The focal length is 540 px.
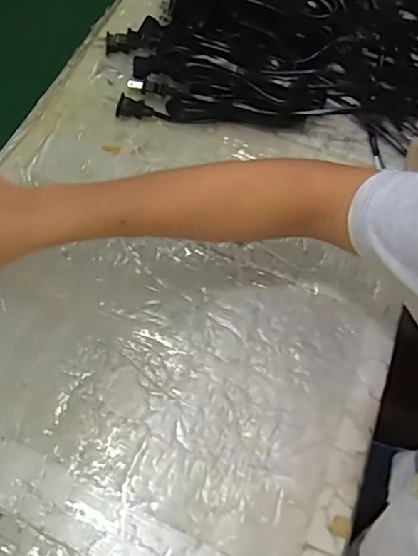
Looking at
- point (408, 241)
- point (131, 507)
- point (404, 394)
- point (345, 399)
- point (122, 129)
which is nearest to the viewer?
point (408, 241)

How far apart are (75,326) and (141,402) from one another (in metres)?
0.09

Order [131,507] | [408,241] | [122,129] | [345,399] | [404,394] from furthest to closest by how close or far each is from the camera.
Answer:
[404,394] > [122,129] > [345,399] > [131,507] > [408,241]

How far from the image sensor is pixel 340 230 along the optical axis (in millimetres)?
427

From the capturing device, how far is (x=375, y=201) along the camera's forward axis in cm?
38.8

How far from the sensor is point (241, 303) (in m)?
0.51

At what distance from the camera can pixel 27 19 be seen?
1.02 m

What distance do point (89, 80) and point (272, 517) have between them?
469mm

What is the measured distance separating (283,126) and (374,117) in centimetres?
10.0

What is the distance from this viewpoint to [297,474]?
0.46 metres

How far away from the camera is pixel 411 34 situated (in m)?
0.60

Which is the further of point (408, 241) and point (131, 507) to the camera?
point (131, 507)

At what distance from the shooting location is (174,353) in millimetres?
482

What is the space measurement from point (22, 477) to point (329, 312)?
0.964 feet

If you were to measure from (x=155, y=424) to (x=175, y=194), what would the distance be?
0.19 m

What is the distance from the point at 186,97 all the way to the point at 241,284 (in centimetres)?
22.1

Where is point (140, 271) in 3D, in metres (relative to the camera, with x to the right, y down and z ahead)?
(-0.067, -0.009, 0.509)

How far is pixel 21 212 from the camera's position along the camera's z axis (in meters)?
0.38

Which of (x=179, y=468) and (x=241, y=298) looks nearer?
(x=179, y=468)

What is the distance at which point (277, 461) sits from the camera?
0.46m

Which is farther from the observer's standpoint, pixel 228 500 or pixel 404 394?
pixel 404 394

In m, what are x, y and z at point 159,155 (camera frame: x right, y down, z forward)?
(-0.055, -0.134, 0.566)

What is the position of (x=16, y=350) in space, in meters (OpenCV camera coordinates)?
(-0.171, 0.062, 0.463)
